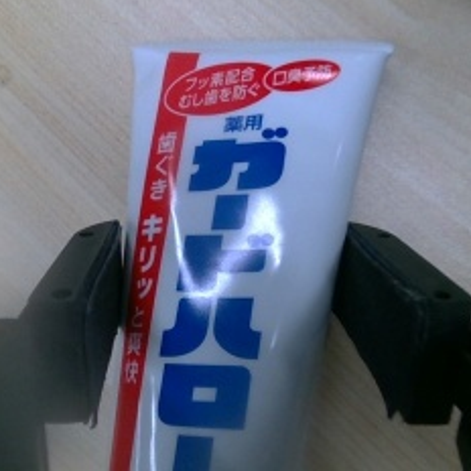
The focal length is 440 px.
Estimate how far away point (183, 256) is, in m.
0.080
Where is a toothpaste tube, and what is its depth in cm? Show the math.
Location: (252, 110)
Opposite edges: (126, 249), (336, 261)
Size in the image = √((336 − 126)² + (261 − 249)²) = 210 px
Physical size ≈ 4.0 cm
Distance = focal length × physical size / size in the image = 440 × 4.0 / 210 = 8.4 cm
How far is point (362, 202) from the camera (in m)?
0.110
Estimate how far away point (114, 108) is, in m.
0.121
